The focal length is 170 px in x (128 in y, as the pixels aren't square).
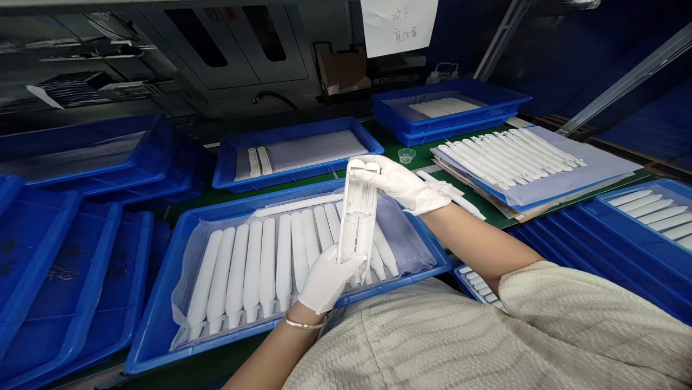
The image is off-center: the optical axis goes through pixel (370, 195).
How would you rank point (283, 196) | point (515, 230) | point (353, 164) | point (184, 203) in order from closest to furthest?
point (353, 164) < point (283, 196) < point (184, 203) < point (515, 230)

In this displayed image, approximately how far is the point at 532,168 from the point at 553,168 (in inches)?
2.29

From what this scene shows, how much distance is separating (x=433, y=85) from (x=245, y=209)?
115.4 cm

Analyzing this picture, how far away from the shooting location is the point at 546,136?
0.62 m

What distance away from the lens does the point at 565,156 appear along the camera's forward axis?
0.54m

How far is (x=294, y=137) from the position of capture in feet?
2.48

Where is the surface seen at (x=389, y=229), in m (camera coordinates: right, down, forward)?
(0.050, 0.120, 0.447)

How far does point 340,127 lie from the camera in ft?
2.58

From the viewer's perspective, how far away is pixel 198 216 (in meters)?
0.45

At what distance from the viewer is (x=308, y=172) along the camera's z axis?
0.56 metres

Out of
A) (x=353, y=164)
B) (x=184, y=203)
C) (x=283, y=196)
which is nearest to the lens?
(x=353, y=164)

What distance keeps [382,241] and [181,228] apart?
19.62 inches

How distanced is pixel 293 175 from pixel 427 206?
469mm

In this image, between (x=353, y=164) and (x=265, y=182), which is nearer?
(x=353, y=164)

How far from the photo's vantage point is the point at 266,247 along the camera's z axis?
0.42m

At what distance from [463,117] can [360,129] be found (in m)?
0.41

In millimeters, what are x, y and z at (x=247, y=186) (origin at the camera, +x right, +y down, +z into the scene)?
(-386, -37, 528)

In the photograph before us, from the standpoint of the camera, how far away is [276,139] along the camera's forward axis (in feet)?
2.44

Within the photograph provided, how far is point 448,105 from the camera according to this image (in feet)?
2.60

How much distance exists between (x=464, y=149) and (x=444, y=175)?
0.14 m

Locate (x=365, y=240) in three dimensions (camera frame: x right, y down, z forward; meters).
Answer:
(-0.010, 0.108, 0.301)

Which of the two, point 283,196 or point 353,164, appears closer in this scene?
point 353,164

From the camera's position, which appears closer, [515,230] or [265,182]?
[265,182]
